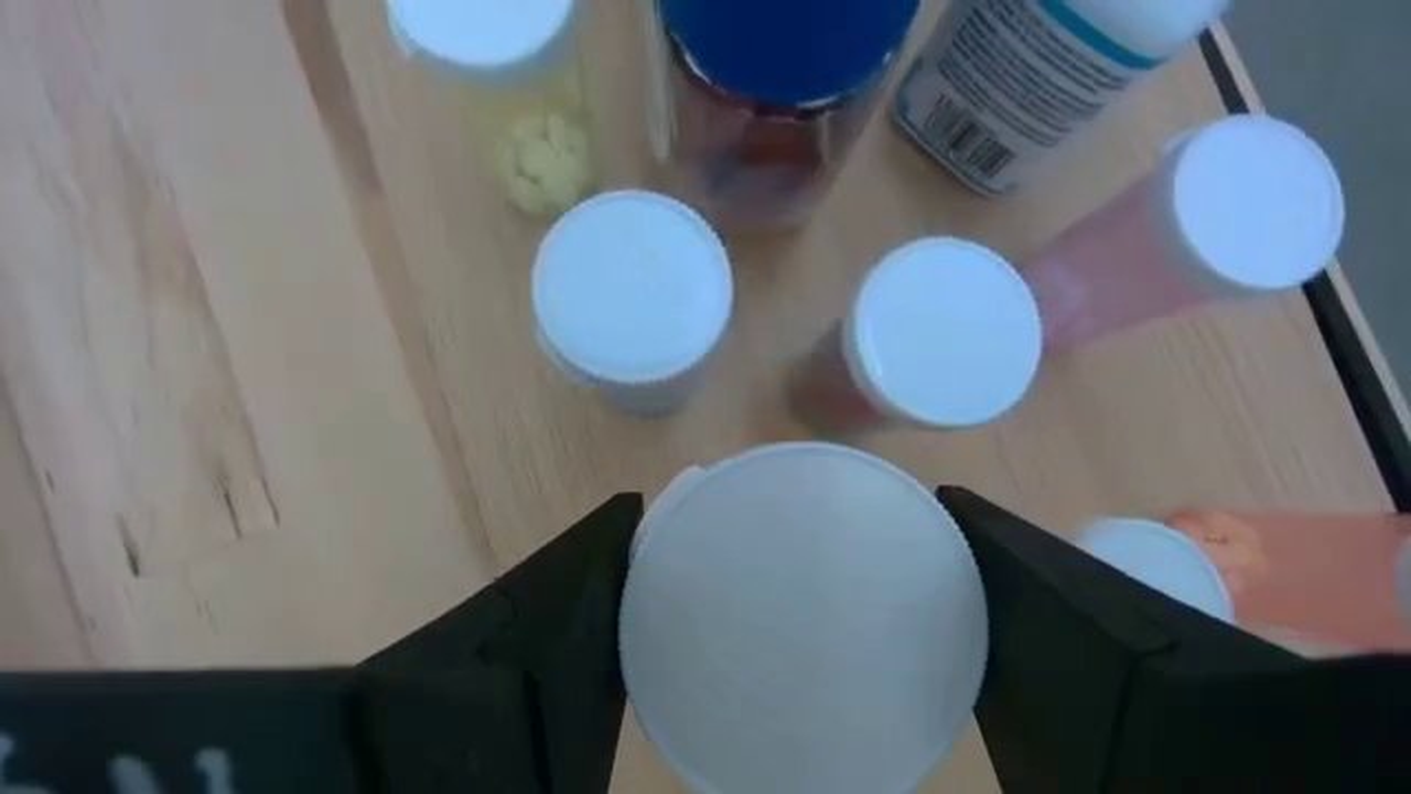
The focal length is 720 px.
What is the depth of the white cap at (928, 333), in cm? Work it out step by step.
Physical size ≈ 2.6 cm
Endpoints: (845, 333), (1039, 333)
Size in the image = 1039 − 845 = 194 px
Depth = focal length × physical size ÷ size in the image = 720 × 2.6 ÷ 194 = 9.6 cm
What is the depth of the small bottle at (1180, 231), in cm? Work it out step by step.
Physical size ≈ 2.2 cm
Endpoints: (1161, 158), (1200, 303)
Size in the image = √((1200 − 1161)² + (303 − 158)²) = 150 px
Depth = focal length × physical size ÷ size in the image = 720 × 2.2 ÷ 150 = 10.6 cm
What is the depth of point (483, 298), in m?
0.15
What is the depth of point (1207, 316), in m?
0.17
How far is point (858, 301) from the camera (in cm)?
9.6
